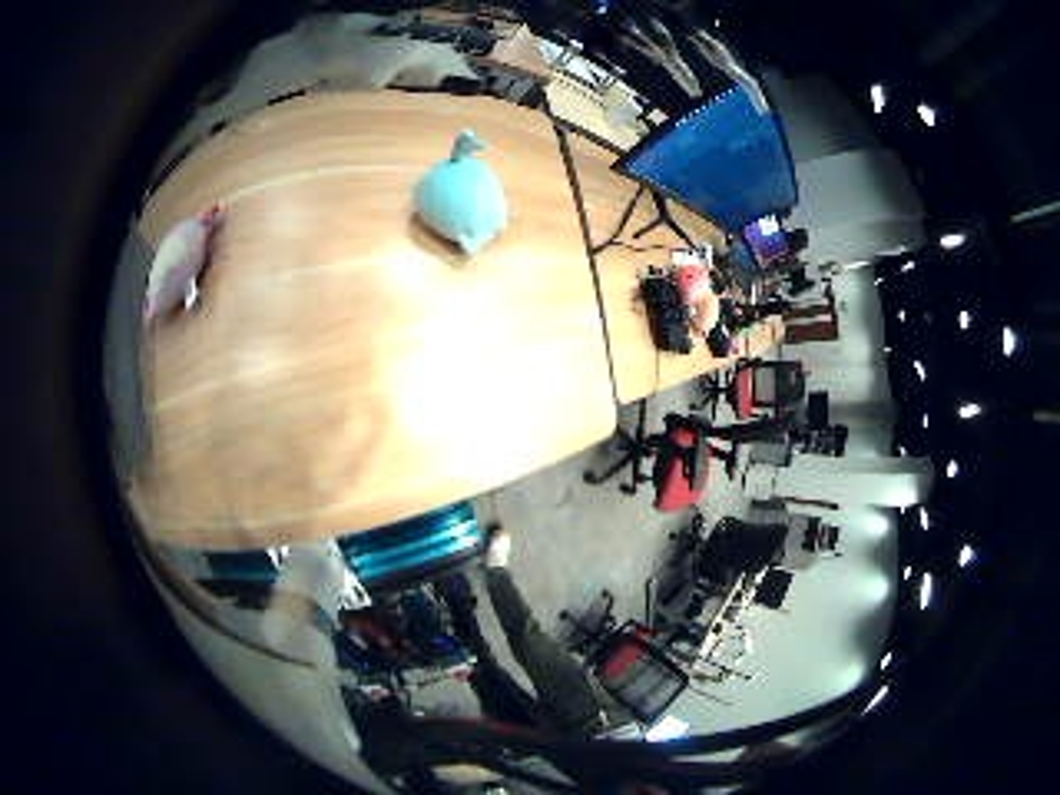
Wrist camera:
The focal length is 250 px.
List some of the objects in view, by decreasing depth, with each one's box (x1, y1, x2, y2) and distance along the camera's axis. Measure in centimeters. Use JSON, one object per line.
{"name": "red office chair", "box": [653, 414, 712, 513], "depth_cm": 104.0}
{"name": "black electronic device", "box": [709, 268, 732, 295], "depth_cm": 92.9}
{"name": "black electronic device", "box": [706, 321, 732, 358], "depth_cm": 79.1}
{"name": "black electronic device", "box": [639, 268, 692, 354], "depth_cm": 57.6}
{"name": "light blue plush toy", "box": [414, 129, 507, 255], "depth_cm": 23.4}

